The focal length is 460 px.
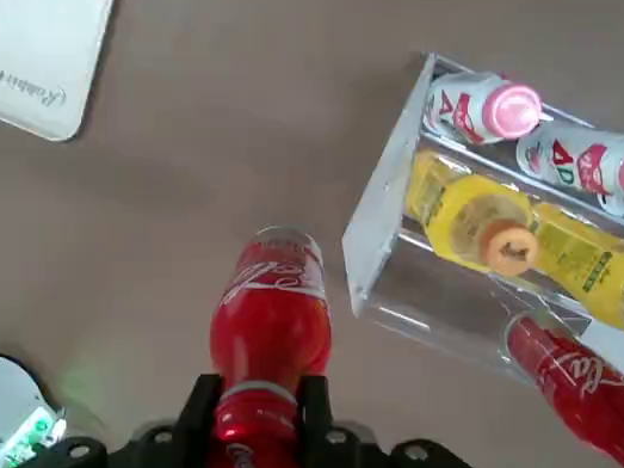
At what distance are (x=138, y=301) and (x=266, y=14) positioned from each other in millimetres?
395

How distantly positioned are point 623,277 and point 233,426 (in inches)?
12.08

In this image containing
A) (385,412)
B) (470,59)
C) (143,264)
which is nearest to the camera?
(470,59)

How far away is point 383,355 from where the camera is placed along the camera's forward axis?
0.627m

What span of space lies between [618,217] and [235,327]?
546 millimetres

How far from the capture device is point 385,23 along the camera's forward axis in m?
0.517

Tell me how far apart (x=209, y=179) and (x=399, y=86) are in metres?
0.248

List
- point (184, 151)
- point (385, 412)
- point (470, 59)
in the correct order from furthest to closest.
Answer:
point (385, 412), point (184, 151), point (470, 59)

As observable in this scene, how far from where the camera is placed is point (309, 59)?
0.529 meters

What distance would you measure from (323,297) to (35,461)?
0.121 meters

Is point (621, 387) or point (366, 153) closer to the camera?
point (621, 387)

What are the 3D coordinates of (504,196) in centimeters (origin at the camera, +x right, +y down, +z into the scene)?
(12.1, -2.4, 29.9)

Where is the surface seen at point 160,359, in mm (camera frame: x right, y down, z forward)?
(-215, 178, 639)

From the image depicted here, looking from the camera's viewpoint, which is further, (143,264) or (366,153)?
(143,264)

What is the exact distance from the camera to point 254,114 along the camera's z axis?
0.546 meters

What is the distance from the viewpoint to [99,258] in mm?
599

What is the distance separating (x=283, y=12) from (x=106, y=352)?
504 millimetres

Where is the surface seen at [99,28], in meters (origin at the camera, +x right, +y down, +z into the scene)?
(-0.242, -0.235, 0.520)

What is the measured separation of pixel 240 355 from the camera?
0.151 metres

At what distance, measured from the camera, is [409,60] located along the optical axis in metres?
0.527

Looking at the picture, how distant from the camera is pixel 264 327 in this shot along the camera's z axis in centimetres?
16.1

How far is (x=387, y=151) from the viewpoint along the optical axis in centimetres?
53.8

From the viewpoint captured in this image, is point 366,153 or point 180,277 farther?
point 180,277
